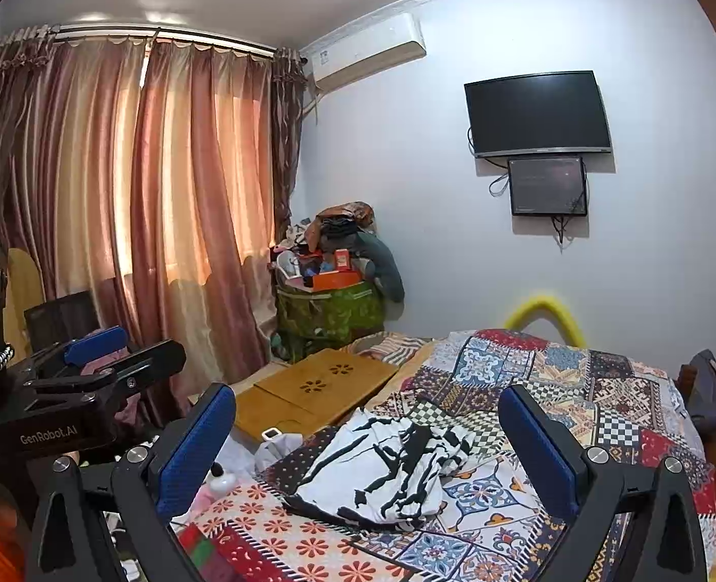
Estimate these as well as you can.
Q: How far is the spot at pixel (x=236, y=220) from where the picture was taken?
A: 1.871 m.
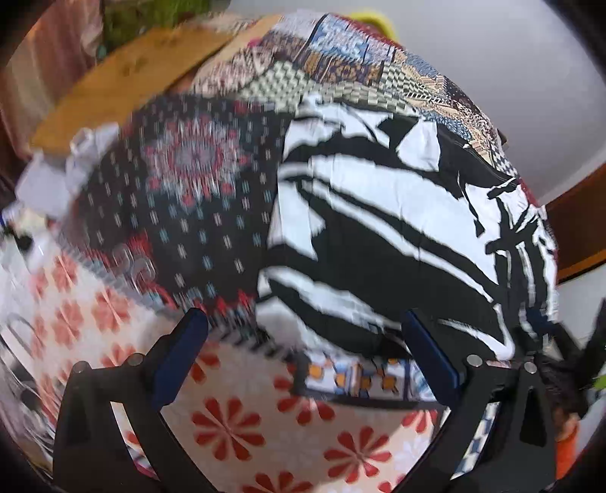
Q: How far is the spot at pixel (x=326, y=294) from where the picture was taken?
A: 0.133 m.
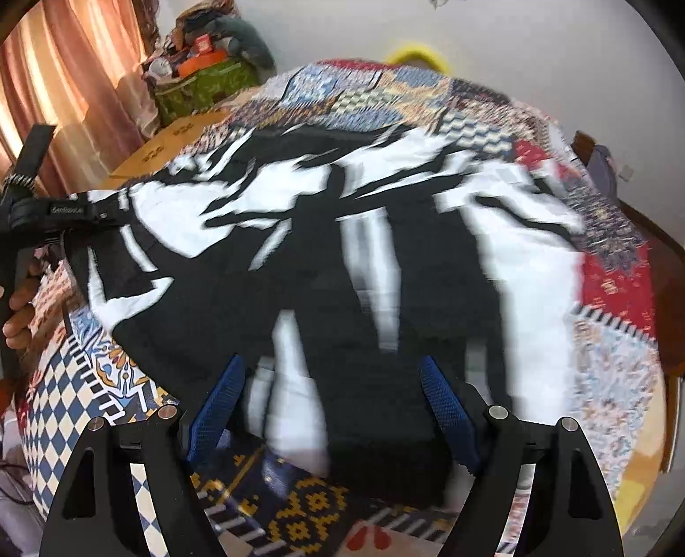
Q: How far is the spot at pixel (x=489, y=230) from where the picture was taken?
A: 0.158 m.
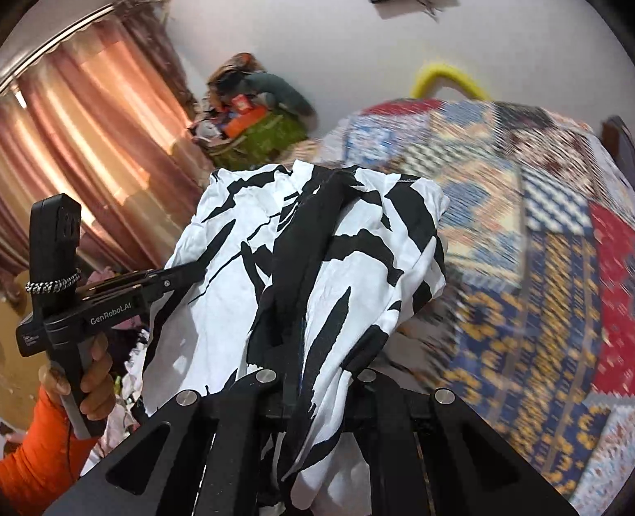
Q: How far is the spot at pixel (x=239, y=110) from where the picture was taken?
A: 1.323 m.
